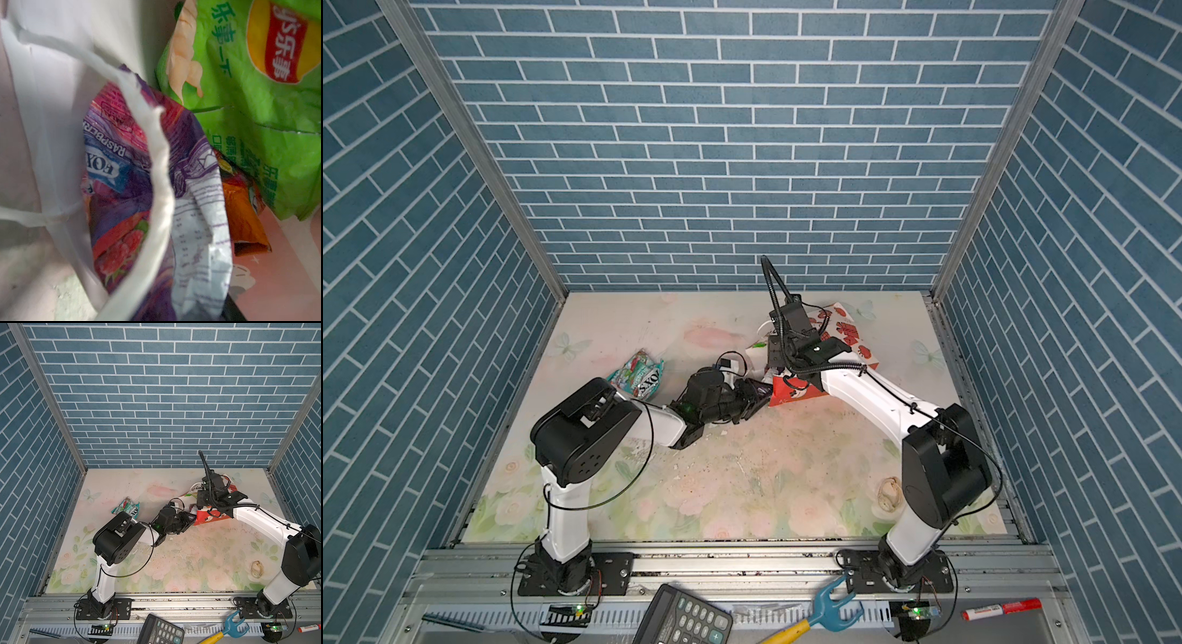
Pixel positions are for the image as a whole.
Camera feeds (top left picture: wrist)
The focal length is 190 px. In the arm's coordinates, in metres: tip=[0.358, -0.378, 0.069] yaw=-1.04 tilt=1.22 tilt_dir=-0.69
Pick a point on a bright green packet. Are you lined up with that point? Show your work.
Bright green packet: pixel (272, 79)
Where the gripper would land if it went straight down: (77, 268)
Offset right in the image ~ 0.033 m
Offset up in the image ~ 0.096 m
Image right, in the arm's axes = (cos(yaw), sin(yaw)) = (cos(-1.04), sin(-1.04)) = (0.506, -0.862)
Image up, in the arm's axes = (-sin(yaw), cos(yaw)) = (0.862, 0.506)
Move = offset right * image right + offset up * image up = 0.033 * (0.506, -0.862) + 0.096 * (0.862, 0.506) = (0.099, 0.020) m
New position = tip + move = (0.358, -0.378) + (0.099, 0.020) = (0.457, -0.358) m
Distance to move = sqrt(0.099**2 + 0.020**2) = 0.101 m
Lined up (within 0.02 m)? 0.101 >= 0.02, so no
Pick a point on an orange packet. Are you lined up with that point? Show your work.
Orange packet: pixel (242, 217)
Where the gripper would land if it went straight down: (77, 268)
Offset right in the image ~ 0.064 m
Offset up in the image ~ 0.019 m
Image right, in the arm's axes = (cos(yaw), sin(yaw)) = (cos(-1.04), sin(-1.04)) = (0.506, -0.862)
Image up, in the arm's axes = (-sin(yaw), cos(yaw)) = (0.862, 0.506)
Move = offset right * image right + offset up * image up = 0.064 * (0.506, -0.862) + 0.019 * (0.862, 0.506) = (0.049, -0.046) m
New position = tip + move = (0.358, -0.378) + (0.049, -0.046) = (0.407, -0.424) m
Distance to move = sqrt(0.049**2 + (-0.046)**2) = 0.067 m
Lined up (within 0.02 m)? 0.067 >= 0.02, so no
